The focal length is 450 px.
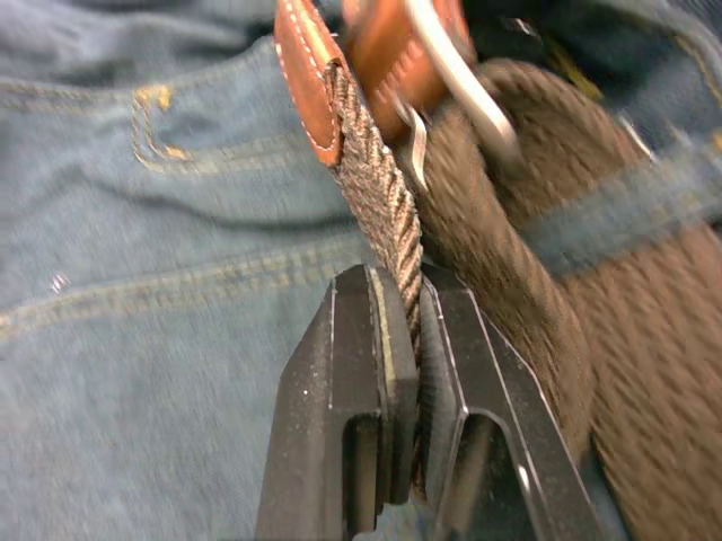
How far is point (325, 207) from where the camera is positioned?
0.445 ft

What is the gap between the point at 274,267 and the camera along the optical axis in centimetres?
13.9

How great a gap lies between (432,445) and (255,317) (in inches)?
3.34

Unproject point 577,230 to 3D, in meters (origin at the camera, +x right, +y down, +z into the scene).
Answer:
(0.043, -0.007, 0.086)

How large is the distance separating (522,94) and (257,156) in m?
0.092

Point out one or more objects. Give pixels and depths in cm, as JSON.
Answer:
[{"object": "silver buckle", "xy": [463, 79], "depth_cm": 8.1}]

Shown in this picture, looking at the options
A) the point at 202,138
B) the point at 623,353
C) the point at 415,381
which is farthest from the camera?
the point at 202,138

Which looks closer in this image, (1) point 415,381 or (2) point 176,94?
(1) point 415,381

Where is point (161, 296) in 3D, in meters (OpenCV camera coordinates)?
(-0.066, 0.011, 0.153)

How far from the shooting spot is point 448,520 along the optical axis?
0.215 ft

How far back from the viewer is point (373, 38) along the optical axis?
87mm

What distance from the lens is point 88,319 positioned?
0.163 m

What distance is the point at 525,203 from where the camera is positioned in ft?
0.301

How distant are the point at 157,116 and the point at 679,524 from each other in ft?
0.643

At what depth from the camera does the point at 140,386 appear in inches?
5.80

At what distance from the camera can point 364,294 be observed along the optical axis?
0.073m

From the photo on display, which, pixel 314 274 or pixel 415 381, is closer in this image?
pixel 415 381

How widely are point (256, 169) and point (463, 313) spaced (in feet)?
0.334
